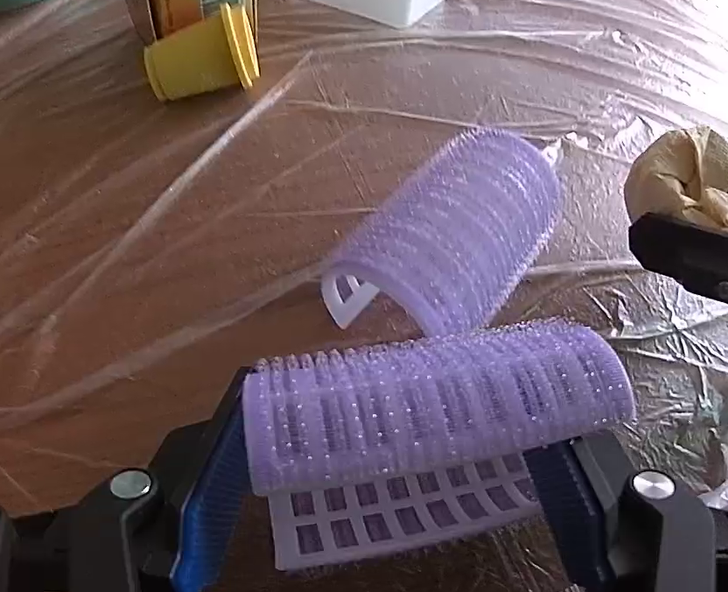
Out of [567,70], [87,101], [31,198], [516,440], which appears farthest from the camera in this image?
[567,70]

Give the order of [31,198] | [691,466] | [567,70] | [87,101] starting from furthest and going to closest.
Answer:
[567,70]
[87,101]
[31,198]
[691,466]

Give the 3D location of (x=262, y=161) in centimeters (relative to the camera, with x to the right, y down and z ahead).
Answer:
(-3.6, -4.6, 18.2)

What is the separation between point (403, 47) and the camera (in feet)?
0.753

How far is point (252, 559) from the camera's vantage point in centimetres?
11.3

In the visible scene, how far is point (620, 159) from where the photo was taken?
19.9 cm

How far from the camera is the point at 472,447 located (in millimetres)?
78

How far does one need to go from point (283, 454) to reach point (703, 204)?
0.133 m

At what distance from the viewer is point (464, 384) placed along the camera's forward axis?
0.281 ft

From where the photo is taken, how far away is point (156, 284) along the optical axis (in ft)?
0.498

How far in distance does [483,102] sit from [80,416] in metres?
0.188

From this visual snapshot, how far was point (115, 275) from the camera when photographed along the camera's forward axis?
15.2 cm

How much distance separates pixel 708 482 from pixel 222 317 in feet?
0.488

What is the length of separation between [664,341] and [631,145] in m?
0.097

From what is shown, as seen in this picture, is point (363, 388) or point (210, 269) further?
point (210, 269)

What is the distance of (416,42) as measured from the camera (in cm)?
23.3

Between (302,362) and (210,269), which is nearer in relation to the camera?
(302,362)

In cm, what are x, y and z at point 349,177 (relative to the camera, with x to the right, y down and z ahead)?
(-0.5, -4.0, 18.0)

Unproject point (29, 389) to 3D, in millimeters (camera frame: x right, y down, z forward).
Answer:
(-94, 28, 129)

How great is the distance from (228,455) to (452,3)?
264 millimetres

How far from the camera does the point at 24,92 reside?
0.654ft

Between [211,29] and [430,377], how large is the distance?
0.159 meters
